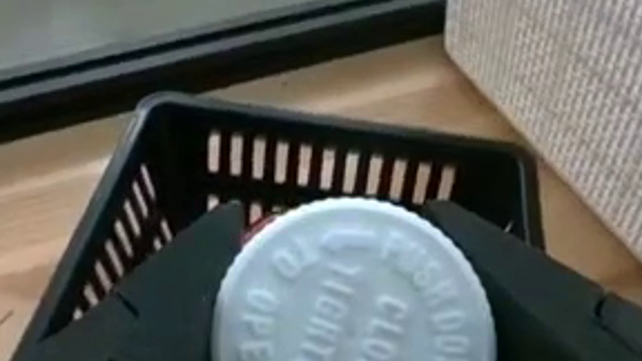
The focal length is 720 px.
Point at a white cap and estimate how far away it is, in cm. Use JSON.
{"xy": [351, 333], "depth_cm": 7.2}
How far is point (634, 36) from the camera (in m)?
0.208
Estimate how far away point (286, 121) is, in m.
0.212
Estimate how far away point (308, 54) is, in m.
0.300
